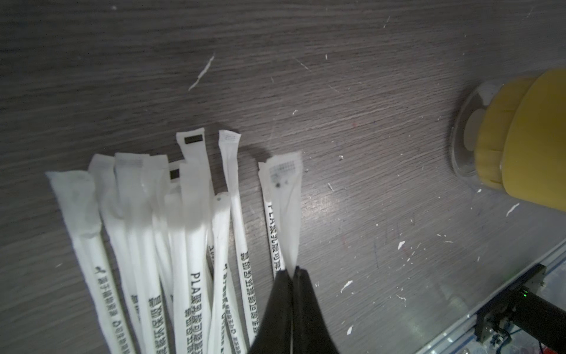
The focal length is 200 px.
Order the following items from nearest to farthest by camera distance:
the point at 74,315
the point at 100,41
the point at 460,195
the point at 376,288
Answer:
1. the point at 100,41
2. the point at 74,315
3. the point at 376,288
4. the point at 460,195

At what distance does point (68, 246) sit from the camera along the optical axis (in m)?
0.10

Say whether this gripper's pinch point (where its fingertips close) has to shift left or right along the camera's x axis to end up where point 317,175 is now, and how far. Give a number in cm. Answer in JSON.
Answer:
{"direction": "right", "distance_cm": 2.2}

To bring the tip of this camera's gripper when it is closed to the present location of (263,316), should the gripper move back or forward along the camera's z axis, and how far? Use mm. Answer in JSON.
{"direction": "back", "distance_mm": 26}

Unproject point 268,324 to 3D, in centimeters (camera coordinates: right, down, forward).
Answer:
(-0.7, 4.7, 6.4)

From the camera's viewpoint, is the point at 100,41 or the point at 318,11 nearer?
the point at 100,41

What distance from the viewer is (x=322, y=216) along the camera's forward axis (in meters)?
0.17

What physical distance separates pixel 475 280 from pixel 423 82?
320mm

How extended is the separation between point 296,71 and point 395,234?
180mm

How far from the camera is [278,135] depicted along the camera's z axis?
135mm

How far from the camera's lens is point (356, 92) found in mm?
152

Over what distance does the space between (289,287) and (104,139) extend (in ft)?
0.37

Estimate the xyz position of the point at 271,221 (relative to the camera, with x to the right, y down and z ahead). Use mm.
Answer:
(-13, 36, 147)

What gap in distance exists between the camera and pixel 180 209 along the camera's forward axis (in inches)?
4.43

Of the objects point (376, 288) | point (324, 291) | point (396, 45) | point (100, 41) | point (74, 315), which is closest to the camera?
point (100, 41)

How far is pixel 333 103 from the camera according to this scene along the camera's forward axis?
0.15 meters

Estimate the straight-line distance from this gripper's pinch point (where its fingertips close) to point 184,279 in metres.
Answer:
0.07

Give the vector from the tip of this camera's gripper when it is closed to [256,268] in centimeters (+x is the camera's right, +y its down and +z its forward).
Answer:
(-2.5, 2.1, 5.7)

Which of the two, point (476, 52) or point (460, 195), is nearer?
point (476, 52)

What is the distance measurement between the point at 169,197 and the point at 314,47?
0.12 metres

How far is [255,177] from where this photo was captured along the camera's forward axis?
0.445ft

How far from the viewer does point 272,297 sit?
0.254 ft

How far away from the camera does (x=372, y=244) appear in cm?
19.7

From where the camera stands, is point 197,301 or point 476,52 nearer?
point 197,301

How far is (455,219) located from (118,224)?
0.33 metres

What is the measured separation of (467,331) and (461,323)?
3.8cm

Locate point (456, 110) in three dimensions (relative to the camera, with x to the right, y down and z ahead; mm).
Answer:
(170, -56, 201)
